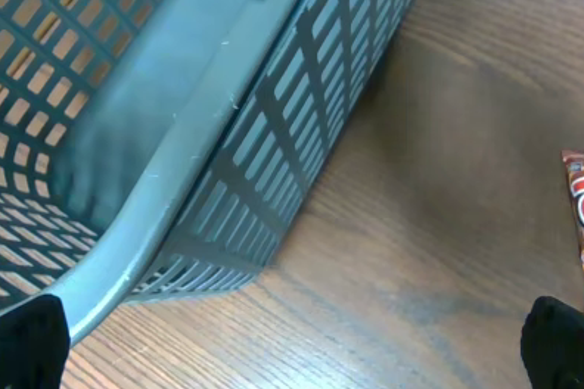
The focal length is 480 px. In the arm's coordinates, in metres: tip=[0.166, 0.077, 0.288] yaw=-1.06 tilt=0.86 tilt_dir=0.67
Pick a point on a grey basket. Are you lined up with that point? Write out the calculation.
Grey basket: at (99, 47)
Spot straight below the gripper: (359, 345)
Error right in the image ~ -0.225 m
Error up in the image ~ 0.252 m
Image right, in the arm's axes = (cos(yaw), sin(yaw)) = (cos(-1.06), sin(-1.06)) = (0.489, -0.872)
Image up, in the arm's axes = (-sin(yaw), cos(yaw)) = (0.872, 0.489)
Move = error right * image right + error up * image up = -0.225 * (0.489, -0.872) + 0.252 * (0.872, 0.489) = (0.110, 0.319) m
Target = tip + move = (0.166, 0.077) + (0.110, 0.319) = (0.276, 0.396) m
Distance to move = sqrt(0.110**2 + 0.319**2) = 0.337 m
Lined up (within 0.02 m)? 0.337 >= 0.02, so no
